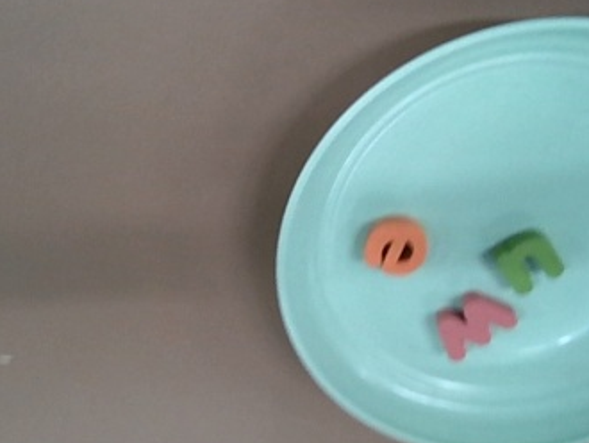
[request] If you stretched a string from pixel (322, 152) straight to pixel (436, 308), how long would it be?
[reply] Best guess: 3.9 inches.
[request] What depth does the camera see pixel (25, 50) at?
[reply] Approximately 10.3 inches.
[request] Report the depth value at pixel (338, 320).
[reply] The depth is 11.8 inches.
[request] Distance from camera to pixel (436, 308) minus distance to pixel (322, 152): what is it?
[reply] 2.2 inches, approximately.
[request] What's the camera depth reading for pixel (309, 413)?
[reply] Maybe 13.4 inches.
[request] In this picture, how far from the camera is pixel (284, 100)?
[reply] Its depth is about 10.5 inches.
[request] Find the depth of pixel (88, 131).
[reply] It's roughly 10.9 inches from the lens.
